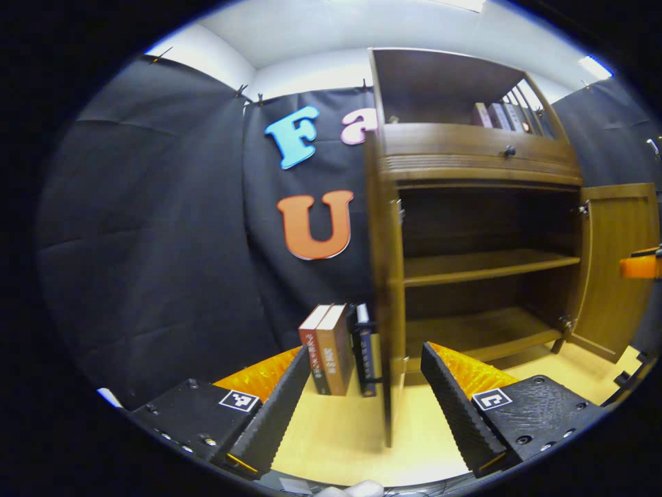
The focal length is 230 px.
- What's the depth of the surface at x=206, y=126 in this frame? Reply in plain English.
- It's 63.4 centimetres away.
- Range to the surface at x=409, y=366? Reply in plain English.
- The surface at x=409, y=366 sits about 43.3 centimetres away.
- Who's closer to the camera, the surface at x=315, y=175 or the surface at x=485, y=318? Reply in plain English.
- Pretty sure it's the surface at x=485, y=318.
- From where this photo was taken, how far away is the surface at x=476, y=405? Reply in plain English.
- Somewhere near 5.3 centimetres.
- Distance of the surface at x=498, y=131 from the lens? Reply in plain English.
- It's about 30.8 centimetres away.
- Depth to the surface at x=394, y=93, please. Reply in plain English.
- Maybe 62.6 centimetres.
